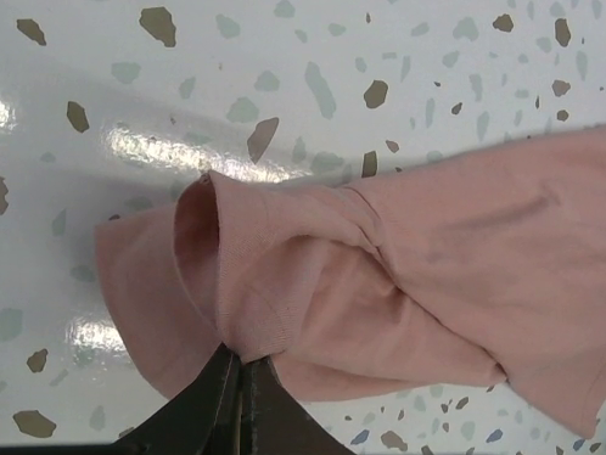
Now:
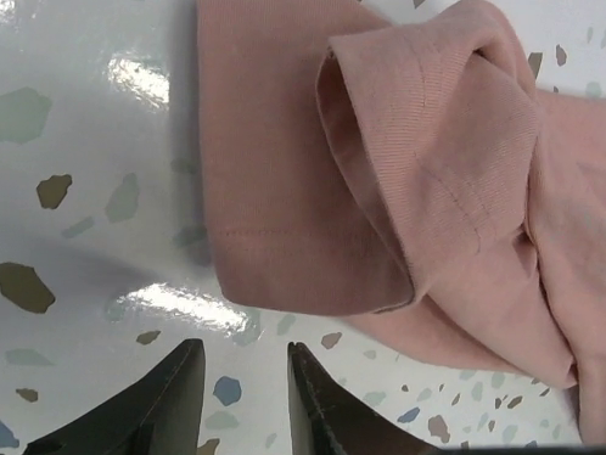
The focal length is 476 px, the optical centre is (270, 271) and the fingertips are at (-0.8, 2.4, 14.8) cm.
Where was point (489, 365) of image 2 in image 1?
[414, 384]
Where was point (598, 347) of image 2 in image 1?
[508, 346]
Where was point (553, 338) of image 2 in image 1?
[461, 352]
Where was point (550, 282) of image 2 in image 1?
[437, 313]
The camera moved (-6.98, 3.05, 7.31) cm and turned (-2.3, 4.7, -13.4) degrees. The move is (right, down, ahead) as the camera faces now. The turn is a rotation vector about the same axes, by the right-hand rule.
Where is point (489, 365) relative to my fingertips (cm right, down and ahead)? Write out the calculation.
Match in image 1: (414, 384)
Lens distortion: small
Corrected for the turn = (414, 384) rotated by (2.3, -4.7, 13.4) degrees = (345, 387)
Parallax in x = 345 - 489 = -144 px
Pixels from centre = 345 - 270 = 75 px
Depth = (focal length * move right - pixels from centre * move ahead) / parallax = (476 * (-6.98) - 75 * 7.31) / (-144) = (-3322.48 - 548.25) / (-144) = -3870.73 / (-144) = 26.9 cm
Right of the camera ~ 12.5 cm
Down from the camera ~ 5.4 cm
Offset = (right, down, depth) - fingertips = (12.5, 5.4, 26.9) - (-0.8, 2.4, 14.8) = (13.3, 3.0, 12.1) cm
Between the fingers? no
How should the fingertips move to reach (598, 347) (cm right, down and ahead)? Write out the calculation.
Match in image 1: (508, 346)
Lens distortion: small
Corrected for the turn = (508, 346) rotated by (2.3, -4.7, 13.4) degrees = (439, 371)
Parallax in x = 439 - 598 = -159 px
Pixels from centre = 439 - 270 = 169 px
Depth = (focal length * move right - pixels from centre * move ahead) / parallax = (476 * (-6.98) - 169 * 7.31) / (-159) = (-3322.48 - 1235.39) / (-159) = -4557.87 / (-159) = 28.7 cm
Right of the camera ~ 20.0 cm
Down from the camera ~ 4.6 cm
Offset = (right, down, depth) - fingertips = (20.0, 4.6, 28.7) - (-0.8, 2.4, 14.8) = (20.8, 2.2, 13.9) cm
Between the fingers? no
